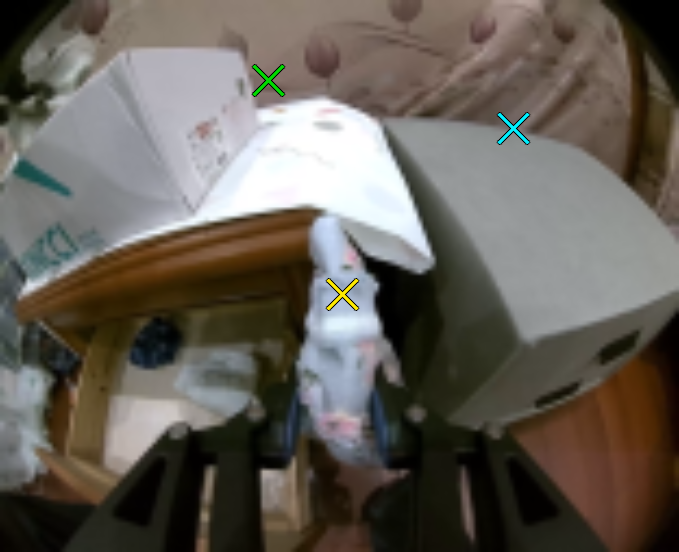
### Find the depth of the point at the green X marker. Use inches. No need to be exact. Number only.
13

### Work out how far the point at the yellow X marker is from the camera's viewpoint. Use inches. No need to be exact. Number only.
4

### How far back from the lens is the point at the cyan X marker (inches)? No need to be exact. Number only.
13

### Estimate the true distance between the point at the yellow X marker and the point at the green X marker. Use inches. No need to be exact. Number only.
18

